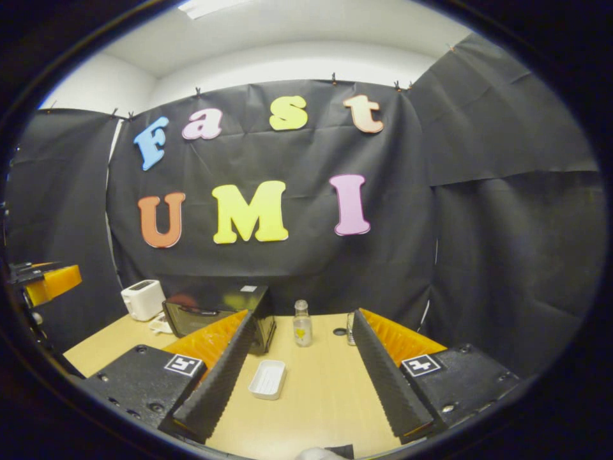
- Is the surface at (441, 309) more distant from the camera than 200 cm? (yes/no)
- no
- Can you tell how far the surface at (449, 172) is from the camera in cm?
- approximately 73.5 cm
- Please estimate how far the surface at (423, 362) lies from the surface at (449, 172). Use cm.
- approximately 98.4 cm
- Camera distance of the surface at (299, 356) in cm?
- approximately 52.9 cm
